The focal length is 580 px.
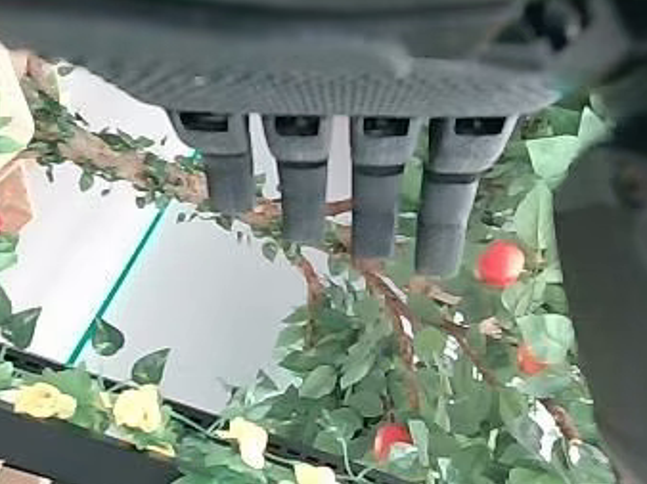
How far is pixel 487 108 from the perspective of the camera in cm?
7.1

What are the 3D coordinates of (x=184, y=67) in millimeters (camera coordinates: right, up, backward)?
(-14, 18, -63)

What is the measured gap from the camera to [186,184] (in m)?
1.388

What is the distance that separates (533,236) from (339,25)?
966 mm

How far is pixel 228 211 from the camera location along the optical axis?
0.160m

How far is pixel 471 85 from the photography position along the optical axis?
65 millimetres

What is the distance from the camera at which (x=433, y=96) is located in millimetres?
69

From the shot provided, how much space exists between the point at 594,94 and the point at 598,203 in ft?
0.053

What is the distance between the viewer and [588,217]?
0.077 m

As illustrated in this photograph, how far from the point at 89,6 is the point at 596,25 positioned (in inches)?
1.79

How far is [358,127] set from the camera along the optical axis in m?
0.132

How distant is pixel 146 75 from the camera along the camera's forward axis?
64mm

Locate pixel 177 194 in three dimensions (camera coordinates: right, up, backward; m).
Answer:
(-0.341, 0.111, -1.394)

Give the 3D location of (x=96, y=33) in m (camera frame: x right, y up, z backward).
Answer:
(-0.021, 0.019, -0.056)

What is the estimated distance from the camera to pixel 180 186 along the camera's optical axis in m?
1.387
